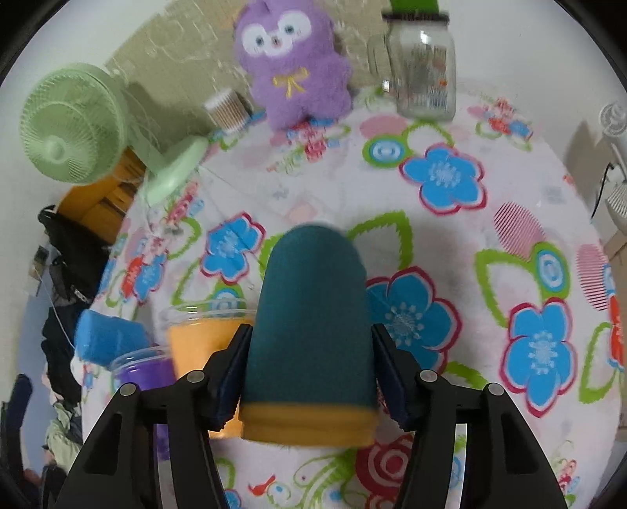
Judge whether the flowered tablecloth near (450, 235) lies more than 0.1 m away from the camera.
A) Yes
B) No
A)
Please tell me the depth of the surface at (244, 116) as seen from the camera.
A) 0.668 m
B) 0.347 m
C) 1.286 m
B)
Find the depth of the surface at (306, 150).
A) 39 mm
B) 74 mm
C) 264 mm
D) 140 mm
C)
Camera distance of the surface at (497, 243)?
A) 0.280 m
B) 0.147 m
B)
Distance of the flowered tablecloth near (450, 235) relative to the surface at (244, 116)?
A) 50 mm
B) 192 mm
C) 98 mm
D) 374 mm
D)
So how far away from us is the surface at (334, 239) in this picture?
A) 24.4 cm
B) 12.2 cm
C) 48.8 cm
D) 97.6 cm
B)
